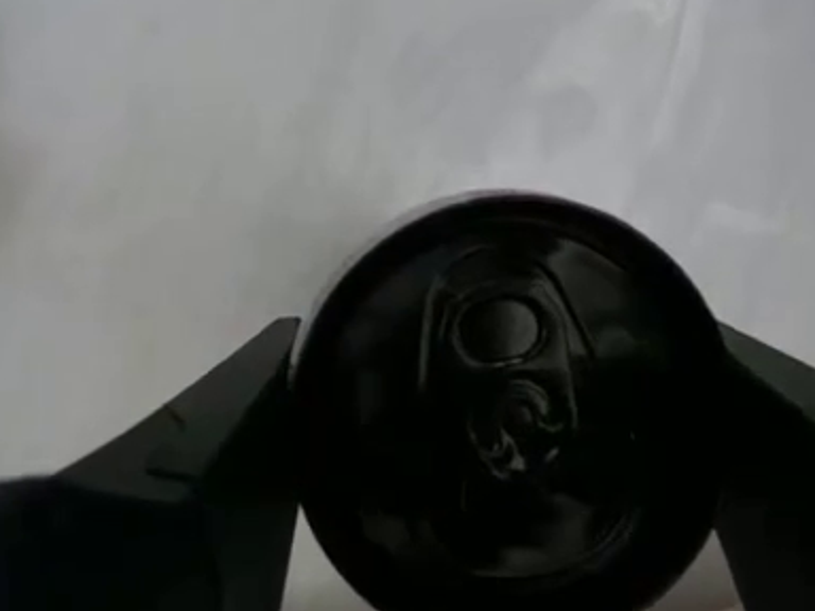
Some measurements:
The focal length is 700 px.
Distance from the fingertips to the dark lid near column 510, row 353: 21 millimeters.
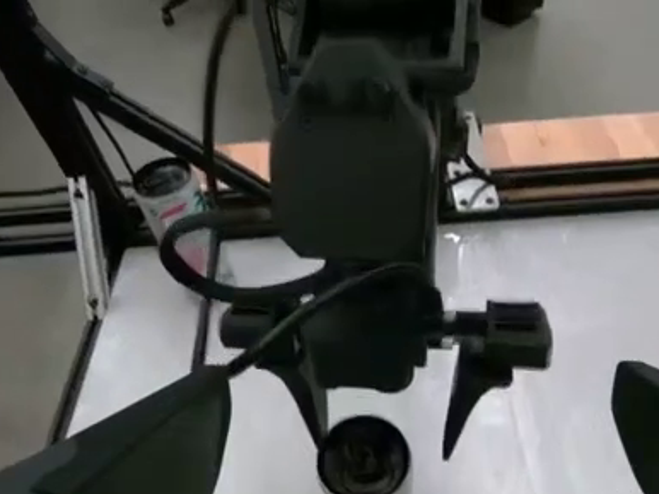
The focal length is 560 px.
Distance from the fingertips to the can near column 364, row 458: 228 millimeters.
